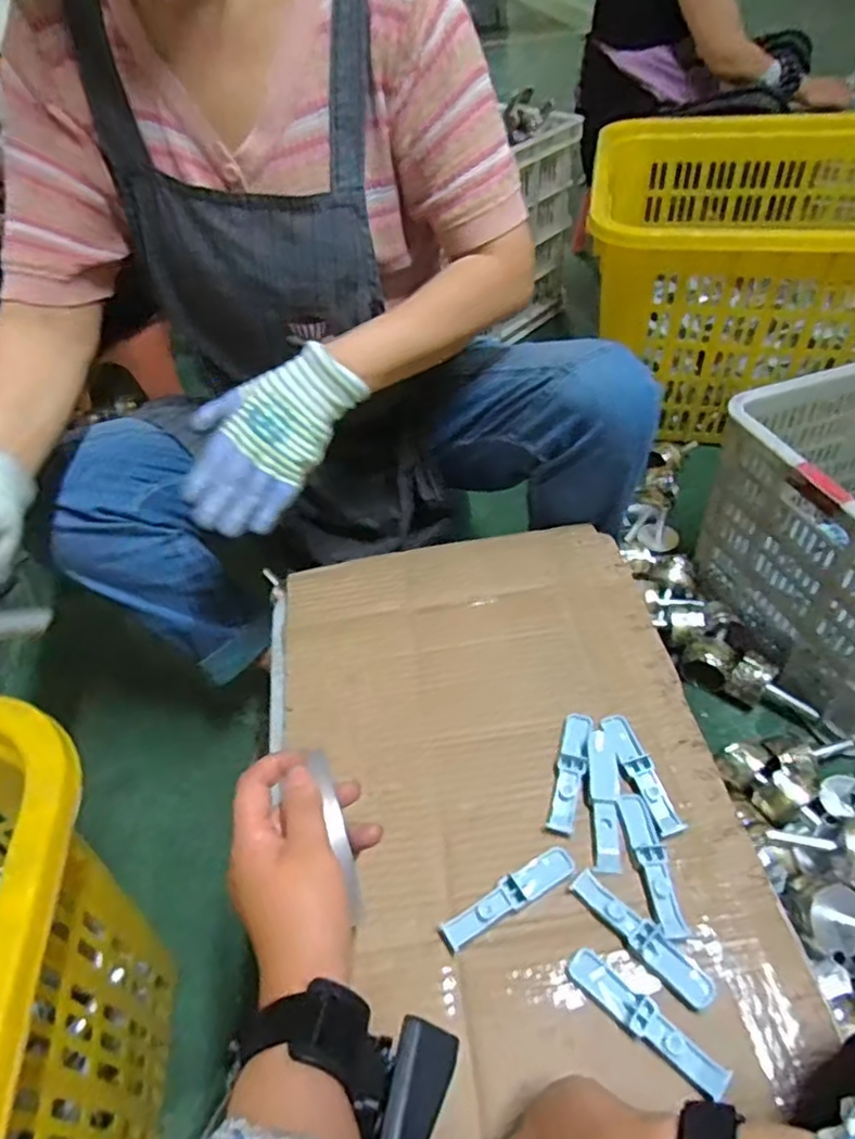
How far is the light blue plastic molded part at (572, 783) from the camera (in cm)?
51.8
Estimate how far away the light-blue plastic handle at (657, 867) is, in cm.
47.4
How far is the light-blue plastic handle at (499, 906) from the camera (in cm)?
45.9
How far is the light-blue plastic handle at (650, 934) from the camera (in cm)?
43.9
